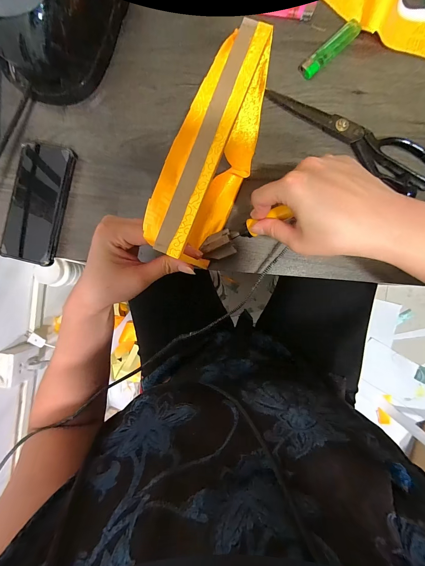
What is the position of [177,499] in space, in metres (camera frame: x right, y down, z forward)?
(-0.025, 0.155, 0.185)

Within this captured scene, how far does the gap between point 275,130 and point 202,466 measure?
387 mm

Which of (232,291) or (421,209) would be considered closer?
(421,209)

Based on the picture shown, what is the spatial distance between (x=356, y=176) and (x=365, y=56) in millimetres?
244

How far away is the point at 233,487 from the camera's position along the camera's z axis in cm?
18.4

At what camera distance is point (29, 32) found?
0.994 feet

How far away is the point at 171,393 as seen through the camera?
0.278m

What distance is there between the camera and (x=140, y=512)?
0.179 meters

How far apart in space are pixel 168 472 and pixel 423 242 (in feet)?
0.846

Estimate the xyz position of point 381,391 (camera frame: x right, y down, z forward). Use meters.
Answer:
(0.654, 0.421, 1.001)

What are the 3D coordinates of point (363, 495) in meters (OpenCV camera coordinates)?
(0.095, 0.134, 0.163)

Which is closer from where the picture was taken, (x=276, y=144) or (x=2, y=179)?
(x=276, y=144)

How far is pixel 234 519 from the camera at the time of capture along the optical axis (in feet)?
0.523

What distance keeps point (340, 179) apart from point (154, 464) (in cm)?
27.7

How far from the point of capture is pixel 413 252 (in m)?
0.190

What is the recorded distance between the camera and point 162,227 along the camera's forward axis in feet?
0.608

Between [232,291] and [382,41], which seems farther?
[232,291]

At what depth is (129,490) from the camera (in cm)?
19.5

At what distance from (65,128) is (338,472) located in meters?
0.497

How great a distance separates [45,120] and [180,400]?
1.391 feet

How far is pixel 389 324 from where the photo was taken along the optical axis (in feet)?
3.336

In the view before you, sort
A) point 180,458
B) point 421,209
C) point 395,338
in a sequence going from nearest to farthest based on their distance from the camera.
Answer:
point 421,209 → point 180,458 → point 395,338

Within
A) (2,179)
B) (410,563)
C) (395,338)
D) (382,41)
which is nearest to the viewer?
(410,563)
